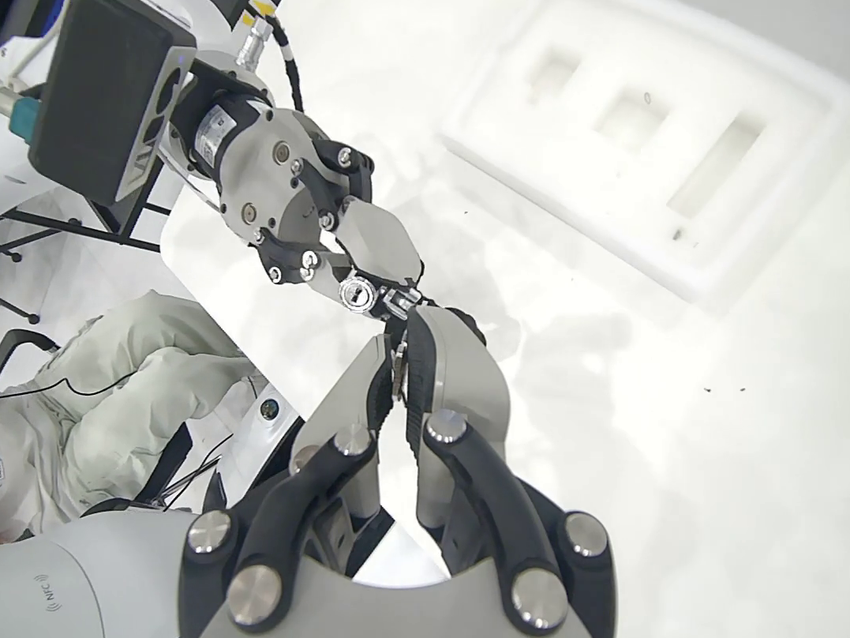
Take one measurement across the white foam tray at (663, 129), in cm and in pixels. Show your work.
Actual span ≈ 21.4 cm
Edges: (577, 229), (712, 15)
Span in the image = √((712 − 577)² + (229 − 15)²) = 253 px
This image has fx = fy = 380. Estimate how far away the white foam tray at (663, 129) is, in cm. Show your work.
Depth = focal length × actual span ÷ span in the image = 380 × 21.4 ÷ 253 = 32.1 cm
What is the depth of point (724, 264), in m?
0.295
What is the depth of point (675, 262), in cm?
31.0
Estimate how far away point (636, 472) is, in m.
0.346
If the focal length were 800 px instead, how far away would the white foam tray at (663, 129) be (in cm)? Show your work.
Depth = focal length × actual span ÷ span in the image = 800 × 21.4 ÷ 253 = 67.7 cm
